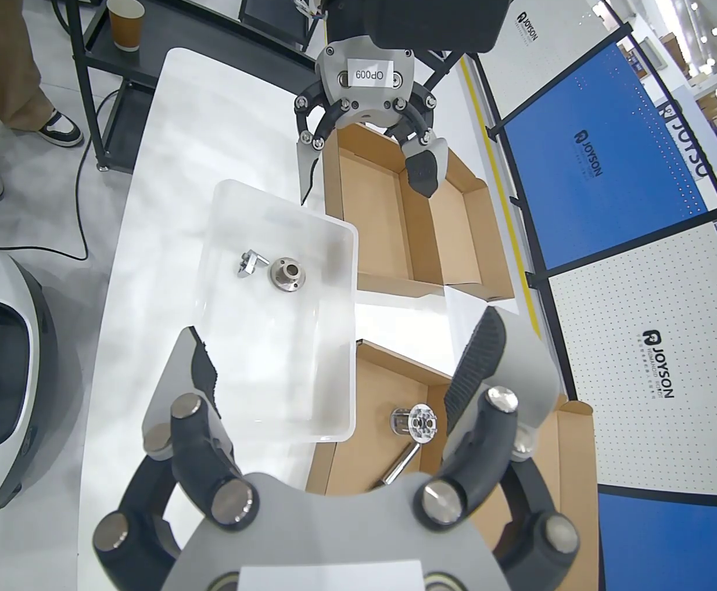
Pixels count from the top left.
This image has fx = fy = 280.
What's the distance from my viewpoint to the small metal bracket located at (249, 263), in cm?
38.8
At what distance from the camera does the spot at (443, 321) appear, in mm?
596
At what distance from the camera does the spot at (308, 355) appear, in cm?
41.8
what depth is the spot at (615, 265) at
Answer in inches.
66.0
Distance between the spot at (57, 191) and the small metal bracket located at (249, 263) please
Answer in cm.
94.4
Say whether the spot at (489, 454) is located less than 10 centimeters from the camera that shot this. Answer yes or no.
Yes
